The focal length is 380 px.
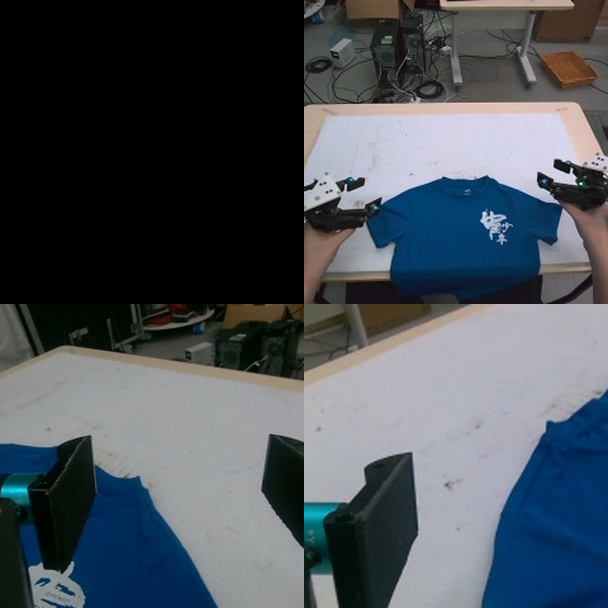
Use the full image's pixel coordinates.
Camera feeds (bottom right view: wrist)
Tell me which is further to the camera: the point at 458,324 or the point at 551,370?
the point at 458,324

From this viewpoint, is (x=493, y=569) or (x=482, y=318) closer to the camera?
(x=493, y=569)

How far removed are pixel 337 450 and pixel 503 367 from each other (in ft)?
0.656

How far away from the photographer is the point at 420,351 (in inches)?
18.86

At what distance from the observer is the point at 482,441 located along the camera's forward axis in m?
0.319

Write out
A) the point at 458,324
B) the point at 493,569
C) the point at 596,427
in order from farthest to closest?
the point at 458,324 → the point at 596,427 → the point at 493,569

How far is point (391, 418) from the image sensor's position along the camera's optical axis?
364 millimetres

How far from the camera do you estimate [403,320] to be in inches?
96.57

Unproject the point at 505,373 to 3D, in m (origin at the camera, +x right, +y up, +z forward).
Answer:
(0.054, 0.089, 0.409)

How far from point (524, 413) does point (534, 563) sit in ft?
0.553

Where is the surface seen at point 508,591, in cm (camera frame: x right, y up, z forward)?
(2.8, -7.3, 19.6)

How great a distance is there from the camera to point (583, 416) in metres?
0.318

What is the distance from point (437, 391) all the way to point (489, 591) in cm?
24.4

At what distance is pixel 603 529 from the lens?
0.741ft

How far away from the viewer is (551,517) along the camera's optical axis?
0.240 metres

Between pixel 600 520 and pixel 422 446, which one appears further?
pixel 422 446

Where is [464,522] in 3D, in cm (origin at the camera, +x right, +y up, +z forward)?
(0.6, -4.5, 25.2)

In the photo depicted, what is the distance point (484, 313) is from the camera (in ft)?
1.834

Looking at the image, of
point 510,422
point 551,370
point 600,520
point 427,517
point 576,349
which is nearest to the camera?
point 600,520

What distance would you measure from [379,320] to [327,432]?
2.155 meters

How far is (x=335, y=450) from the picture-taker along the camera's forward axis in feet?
1.108

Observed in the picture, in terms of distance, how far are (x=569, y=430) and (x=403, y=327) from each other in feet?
7.380

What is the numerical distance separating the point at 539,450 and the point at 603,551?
98 millimetres
